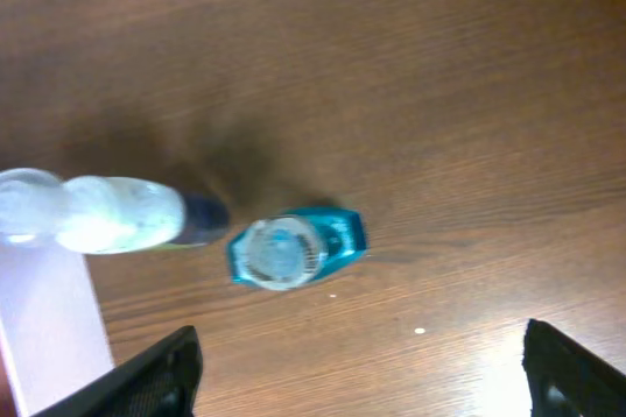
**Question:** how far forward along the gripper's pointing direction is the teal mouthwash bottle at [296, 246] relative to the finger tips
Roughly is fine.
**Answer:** 2 inches.

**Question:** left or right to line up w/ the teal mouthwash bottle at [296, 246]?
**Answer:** Left.

